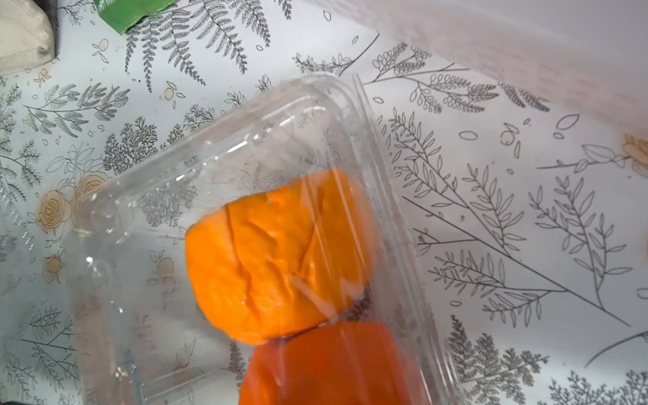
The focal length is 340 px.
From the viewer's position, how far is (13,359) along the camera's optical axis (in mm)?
258

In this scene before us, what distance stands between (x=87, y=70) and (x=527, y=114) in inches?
11.19

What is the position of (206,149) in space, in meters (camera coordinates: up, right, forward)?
(0.028, -0.069, 0.212)

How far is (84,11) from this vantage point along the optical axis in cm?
27.3

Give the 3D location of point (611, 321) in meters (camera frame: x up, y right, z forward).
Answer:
(-0.044, 0.114, 0.122)

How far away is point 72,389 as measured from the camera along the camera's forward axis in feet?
0.759

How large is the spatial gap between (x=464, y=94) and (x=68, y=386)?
29.9 centimetres

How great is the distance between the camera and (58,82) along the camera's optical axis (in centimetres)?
27.5

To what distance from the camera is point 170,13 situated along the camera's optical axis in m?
0.239

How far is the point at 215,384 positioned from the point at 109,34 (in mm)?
231

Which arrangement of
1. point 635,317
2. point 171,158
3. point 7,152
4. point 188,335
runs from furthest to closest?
point 7,152 → point 171,158 → point 188,335 → point 635,317

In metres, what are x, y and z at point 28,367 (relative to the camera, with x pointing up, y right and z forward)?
(-0.113, -0.213, 0.251)

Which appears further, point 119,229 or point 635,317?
point 119,229

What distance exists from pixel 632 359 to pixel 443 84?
0.132 metres

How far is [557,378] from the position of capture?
12.6cm

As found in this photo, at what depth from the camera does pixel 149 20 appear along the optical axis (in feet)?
0.806

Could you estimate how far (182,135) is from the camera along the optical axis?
0.728 feet

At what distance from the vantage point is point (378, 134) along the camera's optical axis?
0.172 m

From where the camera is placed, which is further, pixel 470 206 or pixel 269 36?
pixel 269 36

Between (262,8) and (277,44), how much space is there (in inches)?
0.95

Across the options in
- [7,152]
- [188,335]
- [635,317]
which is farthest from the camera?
[7,152]

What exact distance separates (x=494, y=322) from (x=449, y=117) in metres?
0.089

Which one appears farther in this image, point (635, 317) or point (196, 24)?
point (196, 24)
